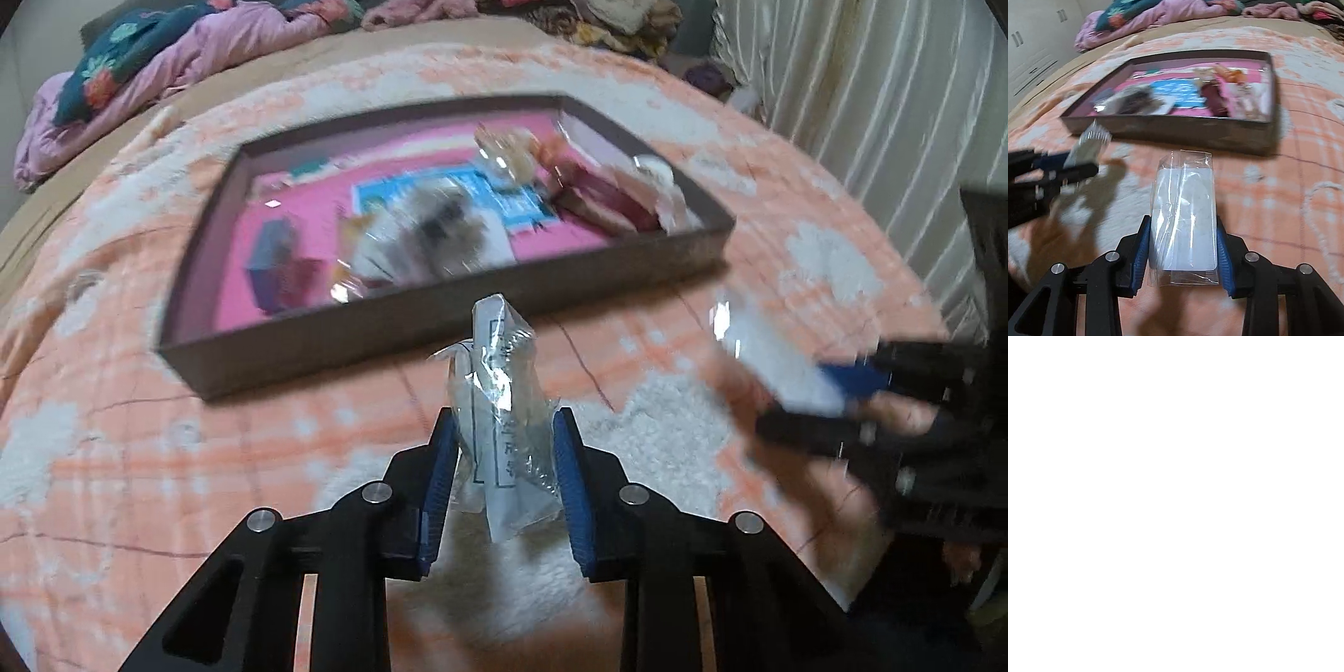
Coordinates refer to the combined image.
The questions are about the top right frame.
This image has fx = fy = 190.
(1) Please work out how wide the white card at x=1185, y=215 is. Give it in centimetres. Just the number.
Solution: 3.8
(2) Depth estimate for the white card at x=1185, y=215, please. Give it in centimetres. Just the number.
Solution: 10.7
